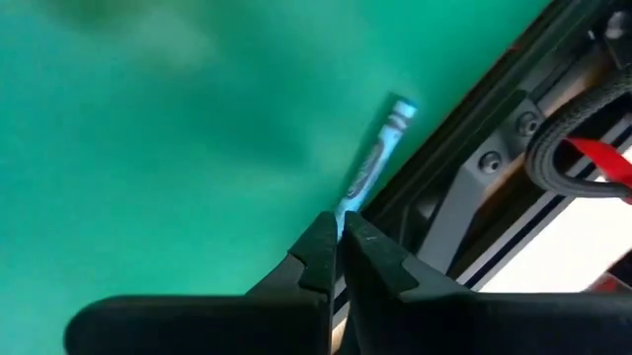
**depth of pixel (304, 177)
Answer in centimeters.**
Looks like 13.5 cm.

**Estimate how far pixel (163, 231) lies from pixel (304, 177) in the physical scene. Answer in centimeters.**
approx 6.2 cm

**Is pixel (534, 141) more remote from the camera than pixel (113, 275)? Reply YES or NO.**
NO

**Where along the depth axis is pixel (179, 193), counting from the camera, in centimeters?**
It's about 12.6 cm away.

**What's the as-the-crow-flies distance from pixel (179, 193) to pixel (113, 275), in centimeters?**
It comes to 4.8 cm.

